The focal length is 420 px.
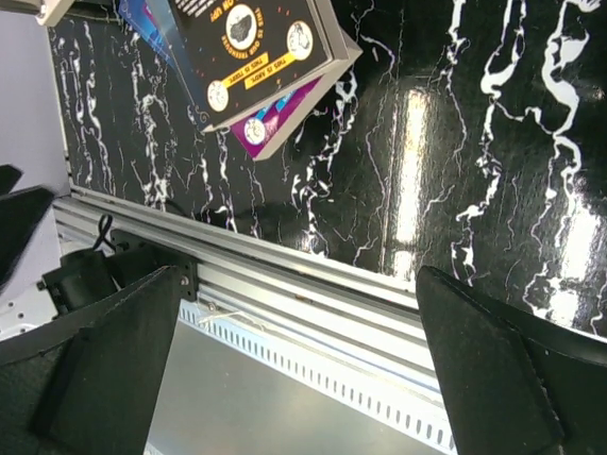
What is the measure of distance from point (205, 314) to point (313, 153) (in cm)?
30.1

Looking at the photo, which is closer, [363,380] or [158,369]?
[158,369]

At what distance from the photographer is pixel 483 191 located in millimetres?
329

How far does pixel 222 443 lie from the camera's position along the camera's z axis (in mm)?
660

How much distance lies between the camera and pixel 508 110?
0.302 meters

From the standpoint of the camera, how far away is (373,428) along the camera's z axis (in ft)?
1.517

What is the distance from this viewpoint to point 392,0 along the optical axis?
0.328 meters

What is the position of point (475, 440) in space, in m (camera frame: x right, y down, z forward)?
(0.041, 0.051, 0.100)

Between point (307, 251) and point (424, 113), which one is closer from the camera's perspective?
point (424, 113)

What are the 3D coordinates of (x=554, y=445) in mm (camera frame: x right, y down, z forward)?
(42, 37, 70)

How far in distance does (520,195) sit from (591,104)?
0.075 meters

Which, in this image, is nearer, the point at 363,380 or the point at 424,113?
the point at 424,113

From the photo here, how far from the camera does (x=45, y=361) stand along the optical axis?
7.3 centimetres

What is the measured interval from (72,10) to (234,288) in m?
0.424

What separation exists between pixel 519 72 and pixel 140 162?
1.587ft

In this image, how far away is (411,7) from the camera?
0.321 metres

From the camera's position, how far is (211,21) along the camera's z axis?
314 millimetres

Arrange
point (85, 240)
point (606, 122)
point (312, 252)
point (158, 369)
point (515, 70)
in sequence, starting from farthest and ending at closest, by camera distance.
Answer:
1. point (85, 240)
2. point (312, 252)
3. point (515, 70)
4. point (606, 122)
5. point (158, 369)

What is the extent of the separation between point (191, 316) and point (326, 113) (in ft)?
1.223

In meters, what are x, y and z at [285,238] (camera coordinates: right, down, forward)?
(-0.020, 0.012, 0.465)

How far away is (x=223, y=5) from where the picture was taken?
0.992ft

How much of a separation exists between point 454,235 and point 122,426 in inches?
12.06

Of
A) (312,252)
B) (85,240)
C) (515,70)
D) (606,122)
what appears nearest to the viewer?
(606,122)
